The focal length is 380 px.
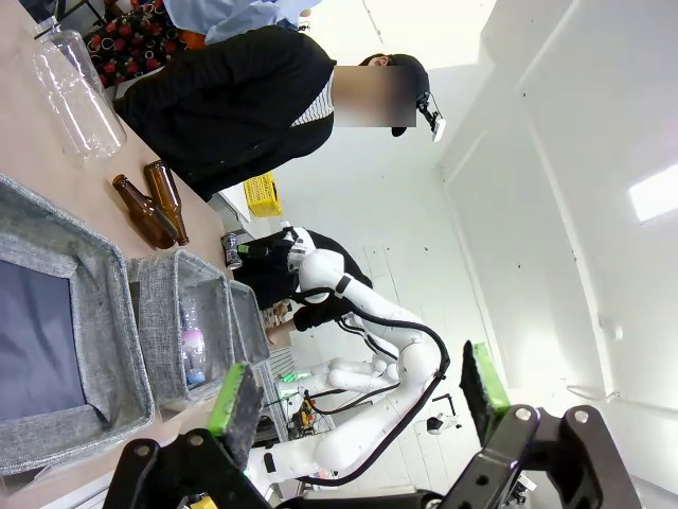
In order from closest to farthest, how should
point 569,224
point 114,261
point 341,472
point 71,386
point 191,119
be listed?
point 71,386
point 114,261
point 191,119
point 341,472
point 569,224

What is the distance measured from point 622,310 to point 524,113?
1.34 metres

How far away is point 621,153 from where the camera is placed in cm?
145.5

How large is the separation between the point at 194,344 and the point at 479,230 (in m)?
3.12

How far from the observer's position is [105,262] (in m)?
0.42

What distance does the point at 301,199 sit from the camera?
4.05m

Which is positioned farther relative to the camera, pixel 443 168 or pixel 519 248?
pixel 443 168

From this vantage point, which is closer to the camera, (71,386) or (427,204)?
(71,386)

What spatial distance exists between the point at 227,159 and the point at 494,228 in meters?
2.59

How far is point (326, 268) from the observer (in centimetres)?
110.6

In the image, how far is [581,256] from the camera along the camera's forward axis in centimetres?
198.2

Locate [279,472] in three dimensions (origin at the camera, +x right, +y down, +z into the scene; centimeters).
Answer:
(-16.3, 57.1, 92.3)

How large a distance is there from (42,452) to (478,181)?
3306 millimetres

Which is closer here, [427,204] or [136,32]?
[136,32]

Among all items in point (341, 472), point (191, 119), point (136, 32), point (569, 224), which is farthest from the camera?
point (569, 224)

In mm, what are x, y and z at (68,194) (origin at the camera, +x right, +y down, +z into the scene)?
(-370, -90, 428)

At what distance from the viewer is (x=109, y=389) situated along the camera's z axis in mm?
392

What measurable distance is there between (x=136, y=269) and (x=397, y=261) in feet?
11.45

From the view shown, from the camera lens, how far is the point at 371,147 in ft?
11.34

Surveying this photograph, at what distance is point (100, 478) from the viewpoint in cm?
33.2

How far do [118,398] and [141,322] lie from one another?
115 millimetres

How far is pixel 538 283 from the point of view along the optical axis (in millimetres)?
2532

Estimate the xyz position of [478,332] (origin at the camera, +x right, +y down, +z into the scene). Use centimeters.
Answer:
(138.4, 71.3, 361.9)
